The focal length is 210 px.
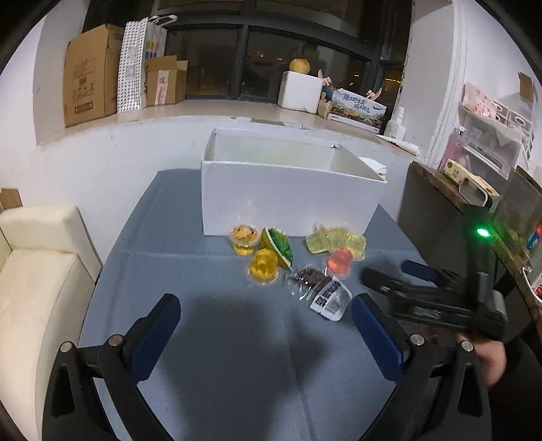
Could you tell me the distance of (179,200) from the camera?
1.227 feet

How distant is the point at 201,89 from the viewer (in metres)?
0.815

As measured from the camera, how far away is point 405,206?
2.517 feet

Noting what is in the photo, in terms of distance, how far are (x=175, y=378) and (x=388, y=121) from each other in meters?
1.092

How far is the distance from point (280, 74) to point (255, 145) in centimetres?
74.4

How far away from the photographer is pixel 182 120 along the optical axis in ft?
1.454

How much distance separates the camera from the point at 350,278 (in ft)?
0.947

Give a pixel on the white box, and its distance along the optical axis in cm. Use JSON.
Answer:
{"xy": [288, 200], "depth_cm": 29.0}

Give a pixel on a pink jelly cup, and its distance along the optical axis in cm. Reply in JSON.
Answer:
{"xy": [339, 263], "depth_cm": 28.6}

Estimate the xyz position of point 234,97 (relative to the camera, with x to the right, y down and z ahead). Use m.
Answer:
(-0.163, -0.682, 0.862)

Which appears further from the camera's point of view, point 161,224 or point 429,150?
point 429,150

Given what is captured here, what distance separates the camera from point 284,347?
200mm

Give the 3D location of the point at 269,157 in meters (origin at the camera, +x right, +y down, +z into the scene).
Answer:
(0.005, -0.174, 0.446)

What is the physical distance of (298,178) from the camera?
0.877 feet

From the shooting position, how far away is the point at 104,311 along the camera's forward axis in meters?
0.182

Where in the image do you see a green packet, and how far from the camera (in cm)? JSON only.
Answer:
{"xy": [279, 244], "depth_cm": 27.5}

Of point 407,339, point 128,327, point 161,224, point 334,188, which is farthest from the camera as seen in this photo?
point 161,224

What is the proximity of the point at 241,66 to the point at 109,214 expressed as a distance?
86.5 cm

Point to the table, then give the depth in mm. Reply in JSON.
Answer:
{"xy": [190, 271], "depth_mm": 256}

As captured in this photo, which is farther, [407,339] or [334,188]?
[334,188]

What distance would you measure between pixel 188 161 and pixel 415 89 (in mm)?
973

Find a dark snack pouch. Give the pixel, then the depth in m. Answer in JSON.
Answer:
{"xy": [318, 288], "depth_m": 0.249}
